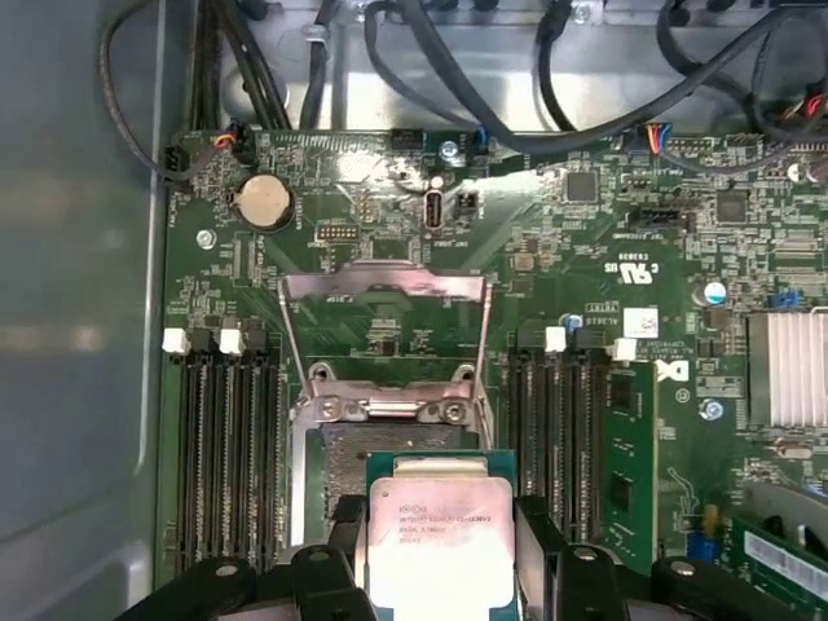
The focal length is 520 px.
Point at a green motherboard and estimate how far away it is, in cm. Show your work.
Location: (602, 242)
Edges: (166, 357), (749, 357)
Size in pixels = 749 - 166 = 583 px
Actual size ≈ 21.8 cm
Depth = focal length * actual size / size in pixels = 520 * 21.8 / 583 = 19.4 cm
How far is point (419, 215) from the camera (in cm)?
20.0
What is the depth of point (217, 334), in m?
0.196
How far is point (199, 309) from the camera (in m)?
0.199
